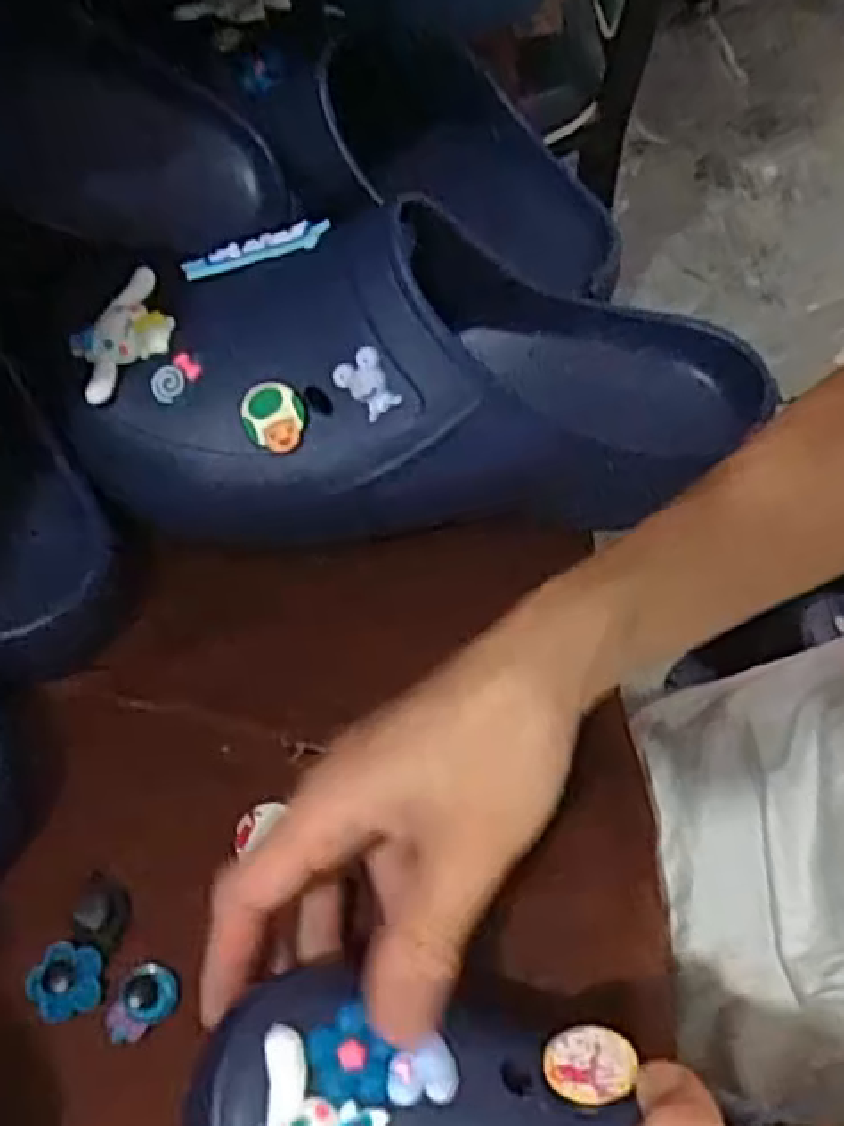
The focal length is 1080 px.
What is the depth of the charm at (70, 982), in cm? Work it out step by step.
Opposite edges: (61, 941), (61, 1023)
Real size ≈ 2.7 cm
Size in the image = 1023 - 941 = 82 px
Depth = focal length × real size / size in the image = 1080 × 2.7 / 82 = 35.6 cm
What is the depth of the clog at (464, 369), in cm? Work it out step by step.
Opposite edges: (61, 397), (766, 364)
Real size ≈ 29.0 cm
Size in the image = √((766 - 61)² + (397 - 364)²) = 706 px
Depth = focal length × real size / size in the image = 1080 × 29.0 / 706 = 44.4 cm
